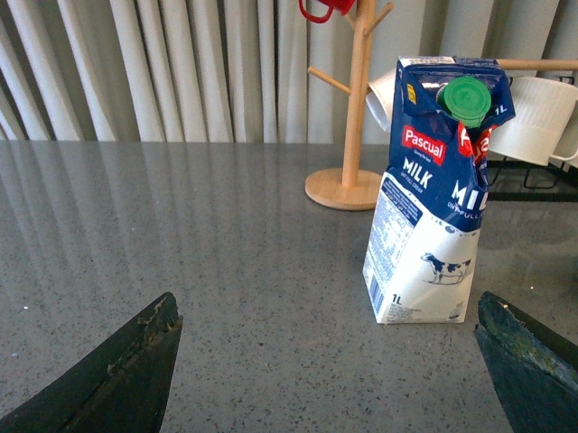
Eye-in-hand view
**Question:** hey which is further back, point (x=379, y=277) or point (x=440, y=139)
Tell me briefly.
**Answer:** The more distant is point (x=379, y=277).

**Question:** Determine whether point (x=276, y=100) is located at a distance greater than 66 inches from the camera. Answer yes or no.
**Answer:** no

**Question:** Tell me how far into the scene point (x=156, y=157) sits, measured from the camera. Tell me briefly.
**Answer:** Around 25.4 inches.

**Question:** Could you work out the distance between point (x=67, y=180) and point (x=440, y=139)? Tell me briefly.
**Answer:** roughly 21.2 inches

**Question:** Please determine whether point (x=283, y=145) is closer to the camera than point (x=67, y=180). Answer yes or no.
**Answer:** no

